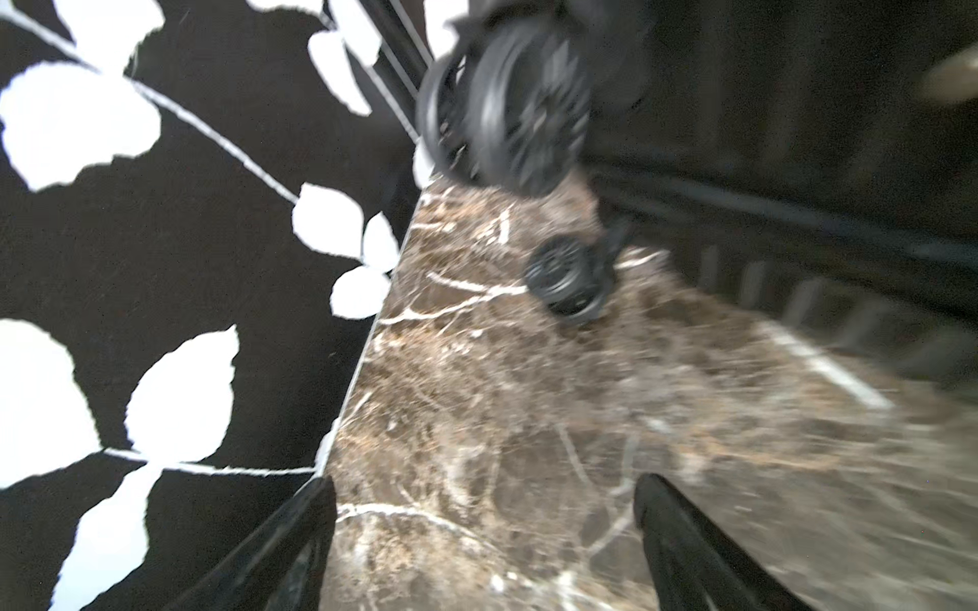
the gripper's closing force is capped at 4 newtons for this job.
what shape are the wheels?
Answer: round
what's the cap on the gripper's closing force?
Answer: the closing force is capped at 4 newtons.
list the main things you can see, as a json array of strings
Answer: ["black wheels", "dark ribbed object", "brown marbled surface", "black surface with white leaf pattern", "gripper fingers"]
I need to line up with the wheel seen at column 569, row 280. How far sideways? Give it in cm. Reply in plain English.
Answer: 5.8 cm to the right, roughly.
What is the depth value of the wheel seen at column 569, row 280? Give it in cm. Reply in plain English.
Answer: Its depth is about 22.6 cm.
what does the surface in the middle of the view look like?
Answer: brown marble-look with pale veins
